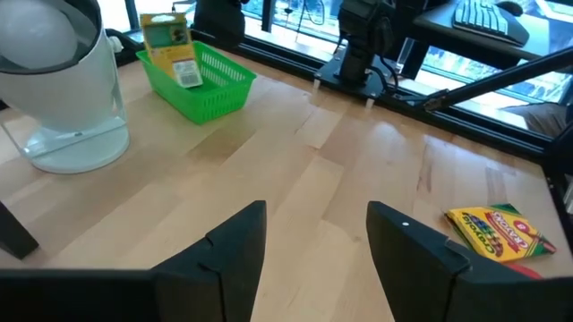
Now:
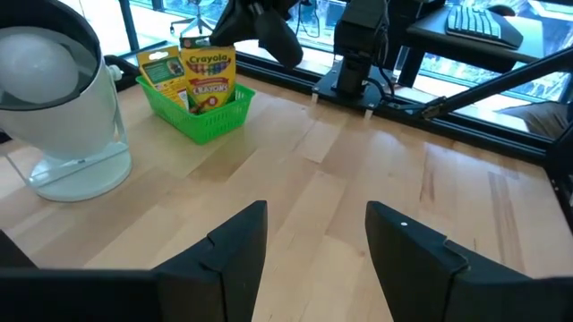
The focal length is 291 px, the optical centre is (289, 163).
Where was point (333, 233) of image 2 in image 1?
[329, 218]
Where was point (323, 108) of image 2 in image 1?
[325, 95]
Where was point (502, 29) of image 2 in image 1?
[509, 26]
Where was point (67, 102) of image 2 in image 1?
[65, 68]
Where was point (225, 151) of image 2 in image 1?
[224, 132]
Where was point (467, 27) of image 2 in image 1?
[474, 21]
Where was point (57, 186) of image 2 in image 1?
[53, 158]
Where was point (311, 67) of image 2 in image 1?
[314, 53]
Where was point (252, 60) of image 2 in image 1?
[255, 43]
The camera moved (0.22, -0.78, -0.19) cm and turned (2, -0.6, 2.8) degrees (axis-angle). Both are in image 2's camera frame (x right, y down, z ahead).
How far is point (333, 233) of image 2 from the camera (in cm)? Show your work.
Match in image 1: (329, 218)
Lens distortion: small
With the camera's turn undone = (329, 218) rotated by (-2, 0.6, -2.8) degrees = (335, 227)
Shift in y = 227 - 233 = -6 px, too small to triangulate
Estimated depth ≈ 32.5 cm
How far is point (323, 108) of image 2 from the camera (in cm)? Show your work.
Match in image 1: (325, 95)
Lens distortion: small
With the camera's turn undone = (325, 95) rotated by (-2, 0.6, -2.8) degrees = (325, 104)
Shift in y = 104 - 108 = -4 px, too small to triangulate
Estimated depth ≈ 54.8 cm
